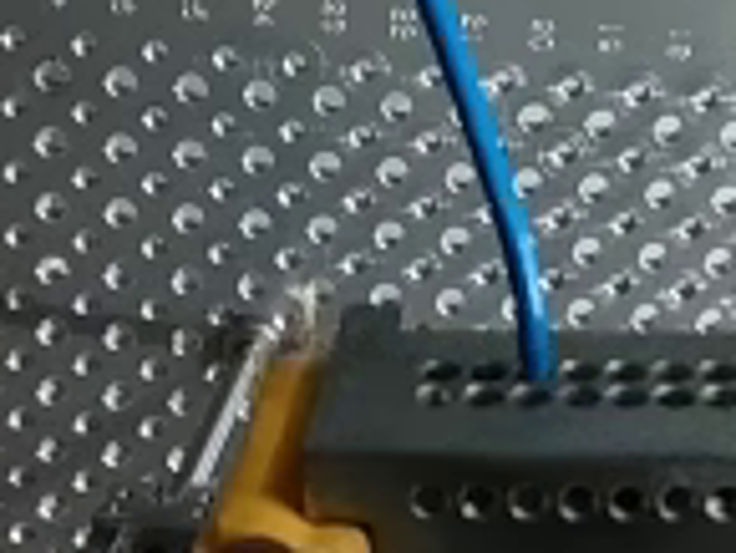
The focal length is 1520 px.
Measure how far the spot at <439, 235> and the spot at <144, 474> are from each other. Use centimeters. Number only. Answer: 12.3
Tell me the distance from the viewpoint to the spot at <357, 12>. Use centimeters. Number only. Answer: 43.7
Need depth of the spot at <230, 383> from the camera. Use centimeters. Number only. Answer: 47.0
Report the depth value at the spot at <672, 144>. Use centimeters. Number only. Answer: 44.0
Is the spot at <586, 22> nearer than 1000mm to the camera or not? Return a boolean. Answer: true
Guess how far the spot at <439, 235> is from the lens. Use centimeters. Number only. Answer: 45.8
